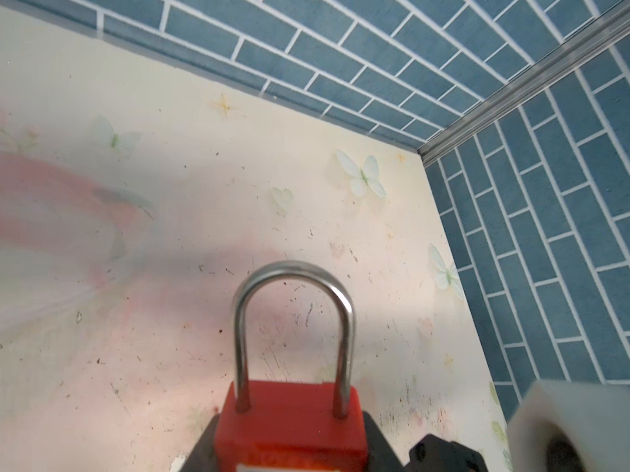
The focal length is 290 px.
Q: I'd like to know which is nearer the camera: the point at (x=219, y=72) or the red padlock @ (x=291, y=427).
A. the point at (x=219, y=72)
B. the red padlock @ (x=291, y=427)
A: B
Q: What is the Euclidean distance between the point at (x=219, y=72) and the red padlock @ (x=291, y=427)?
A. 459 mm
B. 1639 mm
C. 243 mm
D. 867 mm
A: A
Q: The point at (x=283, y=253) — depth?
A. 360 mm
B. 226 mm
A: A
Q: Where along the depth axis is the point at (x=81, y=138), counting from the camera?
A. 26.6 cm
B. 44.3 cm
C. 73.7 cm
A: A
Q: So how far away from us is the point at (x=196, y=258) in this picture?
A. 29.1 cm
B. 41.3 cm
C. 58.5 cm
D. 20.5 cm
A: A
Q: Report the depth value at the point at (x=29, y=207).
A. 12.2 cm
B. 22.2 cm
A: B
